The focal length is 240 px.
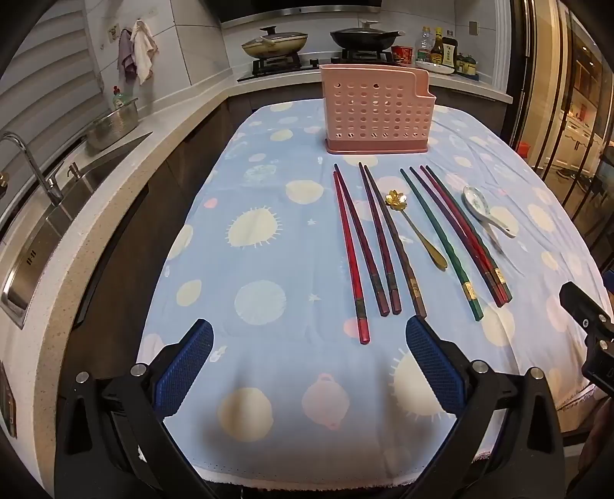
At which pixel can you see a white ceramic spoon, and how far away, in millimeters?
(486, 210), 248 millimeters

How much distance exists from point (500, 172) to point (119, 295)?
2.316 feet

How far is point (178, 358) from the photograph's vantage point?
7.4cm

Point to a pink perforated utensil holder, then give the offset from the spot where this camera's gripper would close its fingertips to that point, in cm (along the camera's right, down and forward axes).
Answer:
[377,115], offset (10.7, -24.2, 18.2)

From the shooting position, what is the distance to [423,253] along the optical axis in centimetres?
22.7

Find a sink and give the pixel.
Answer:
(50,215)

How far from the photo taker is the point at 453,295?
7.57 inches

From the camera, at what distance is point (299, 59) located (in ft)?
3.468

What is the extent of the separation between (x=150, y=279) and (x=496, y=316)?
0.530m

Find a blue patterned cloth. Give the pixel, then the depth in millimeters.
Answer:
[269,268], 235 millimeters

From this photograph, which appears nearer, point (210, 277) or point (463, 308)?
point (463, 308)

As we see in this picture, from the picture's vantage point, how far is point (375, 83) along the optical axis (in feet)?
0.891

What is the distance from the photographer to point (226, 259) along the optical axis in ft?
0.815

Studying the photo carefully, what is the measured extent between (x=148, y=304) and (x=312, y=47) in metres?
1.479

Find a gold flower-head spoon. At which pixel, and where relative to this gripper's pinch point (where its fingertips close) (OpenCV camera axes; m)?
(416, 230), offset (0.124, -0.056, 0.118)

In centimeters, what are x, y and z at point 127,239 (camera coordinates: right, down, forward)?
(-31.0, -1.6, 32.0)

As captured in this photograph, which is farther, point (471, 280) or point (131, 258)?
point (131, 258)

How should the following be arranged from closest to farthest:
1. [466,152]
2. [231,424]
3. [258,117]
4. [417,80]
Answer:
[231,424] → [417,80] → [466,152] → [258,117]

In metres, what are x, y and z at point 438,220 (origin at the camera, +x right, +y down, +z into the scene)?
(0.159, -0.035, 0.255)

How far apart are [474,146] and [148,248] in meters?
0.704

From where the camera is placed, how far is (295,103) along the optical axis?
553 millimetres

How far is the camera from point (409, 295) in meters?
0.200
